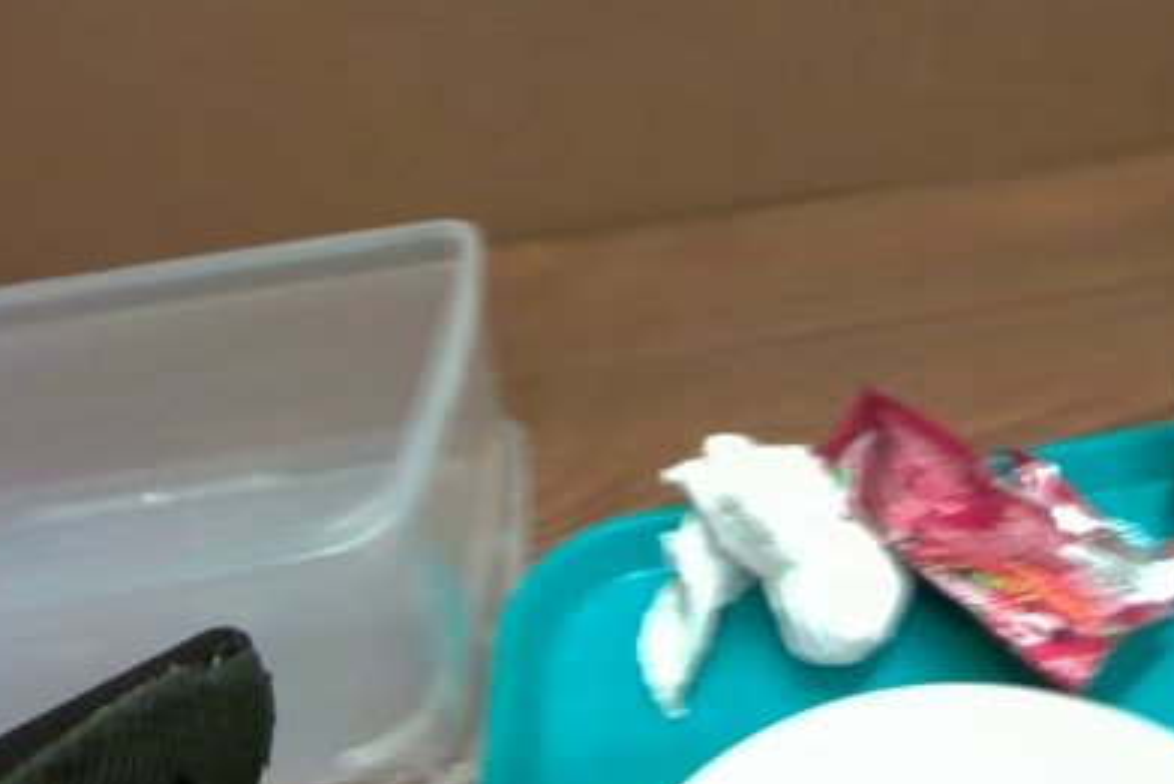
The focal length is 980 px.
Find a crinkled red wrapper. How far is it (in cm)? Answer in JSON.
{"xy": [1004, 536], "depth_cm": 31.8}
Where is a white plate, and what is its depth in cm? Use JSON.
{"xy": [917, 782], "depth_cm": 25.1}
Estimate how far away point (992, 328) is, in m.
0.463
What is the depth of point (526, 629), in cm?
31.1
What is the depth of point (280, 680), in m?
0.245
